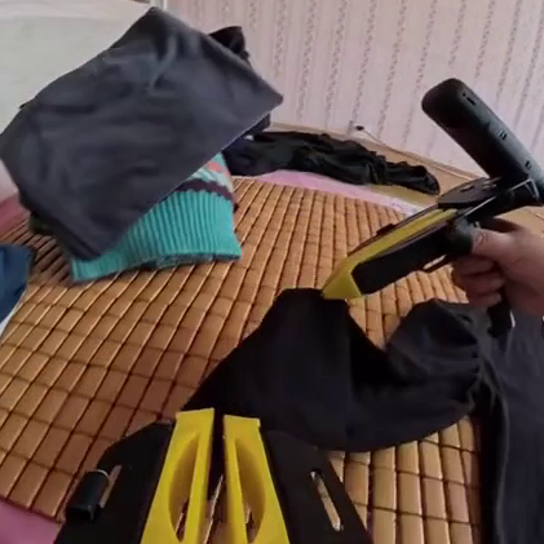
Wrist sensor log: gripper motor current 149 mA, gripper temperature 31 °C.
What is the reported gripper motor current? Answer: 149 mA
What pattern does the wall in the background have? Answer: The wall has a pattern of vertical stripes.
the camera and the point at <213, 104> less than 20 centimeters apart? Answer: nope
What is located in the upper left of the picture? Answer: It is a stack of folded clothes.
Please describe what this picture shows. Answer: A hand holds a black and yellow gripper against a dark garment on a tiled brown mat, with a pile of folded clothes to the left and another gripper's yellow jaws in the foreground.
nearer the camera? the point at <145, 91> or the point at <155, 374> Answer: the point at <155, 374>
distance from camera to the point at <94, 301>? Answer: 42.8 centimeters
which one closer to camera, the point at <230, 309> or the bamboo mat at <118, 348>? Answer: the bamboo mat at <118, 348>
